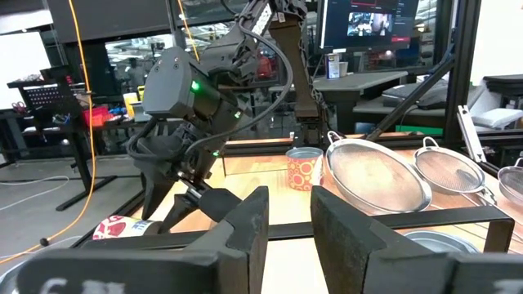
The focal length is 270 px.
The width of the can near (304, 156) is 2.2 inches.
The can near (304, 156) lies at roughly 18.0 inches from the camera.
